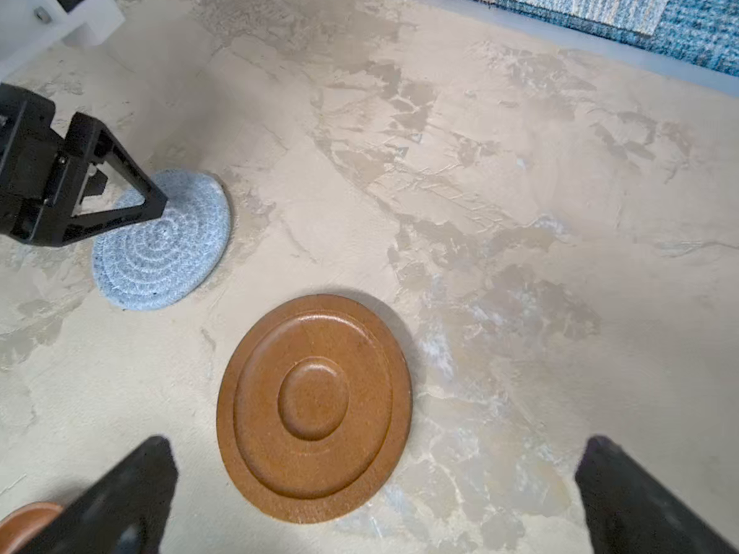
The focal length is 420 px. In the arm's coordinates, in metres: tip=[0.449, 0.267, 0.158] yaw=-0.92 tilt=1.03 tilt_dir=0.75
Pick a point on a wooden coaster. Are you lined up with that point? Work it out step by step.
Wooden coaster: at (315, 394)
Going straight down, the gripper lands at: (418, 486)
Offset right in the image ≈ -0.053 m
Offset up in the image ≈ 0.042 m
Image right, in the arm's axes = (cos(yaw), sin(yaw)) = (cos(-0.92), sin(-0.92)) = (0.606, -0.796)
Image up, in the arm's axes = (-sin(yaw), cos(yaw)) = (0.796, 0.606)
Move = offset right × image right + offset up × image up = -0.053 × (0.606, -0.796) + 0.042 × (0.796, 0.606) = (0.001, 0.068) m
New position = tip + move = (0.449, 0.267) + (0.001, 0.068) = (0.450, 0.335) m
Length of the move = √(0.001² + 0.068²) = 0.068 m
Lined up (within 0.02 m)? 0.068 ≥ 0.02, so no
